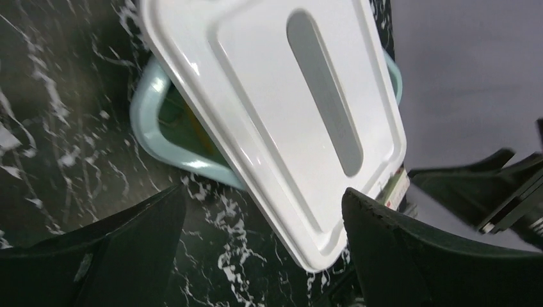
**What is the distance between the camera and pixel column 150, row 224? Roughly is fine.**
10 centimetres.

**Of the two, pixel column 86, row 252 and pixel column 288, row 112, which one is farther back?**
Pixel column 288, row 112.

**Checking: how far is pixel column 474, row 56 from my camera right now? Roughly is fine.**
54 centimetres.

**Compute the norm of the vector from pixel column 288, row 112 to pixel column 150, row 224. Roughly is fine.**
16 centimetres.

